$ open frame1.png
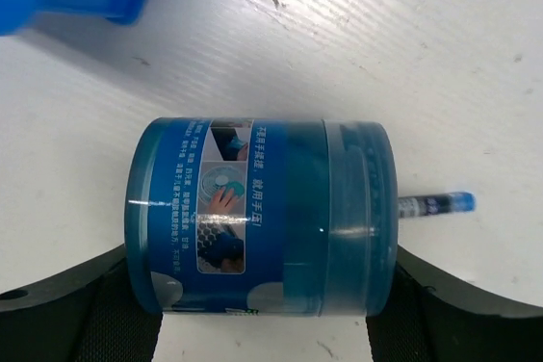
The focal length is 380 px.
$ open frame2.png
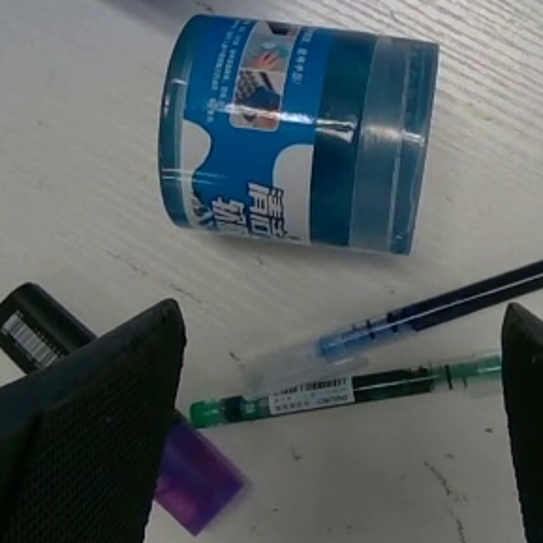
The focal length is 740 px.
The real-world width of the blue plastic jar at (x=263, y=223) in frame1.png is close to 65 mm.
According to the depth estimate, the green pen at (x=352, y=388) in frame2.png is 257 mm from the camera.
